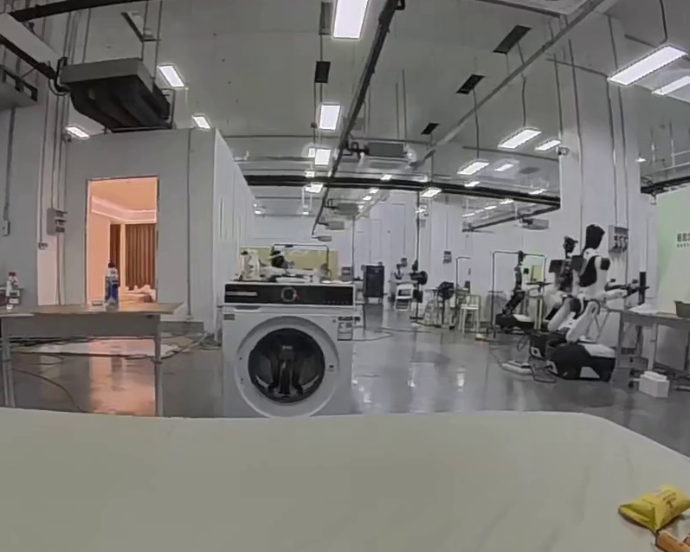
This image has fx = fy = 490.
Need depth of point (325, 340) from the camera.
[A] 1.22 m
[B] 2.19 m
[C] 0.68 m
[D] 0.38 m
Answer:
[B] 2.19 m
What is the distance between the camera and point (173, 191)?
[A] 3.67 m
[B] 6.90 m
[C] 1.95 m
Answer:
[B] 6.90 m
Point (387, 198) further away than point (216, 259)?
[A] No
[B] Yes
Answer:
[B] Yes
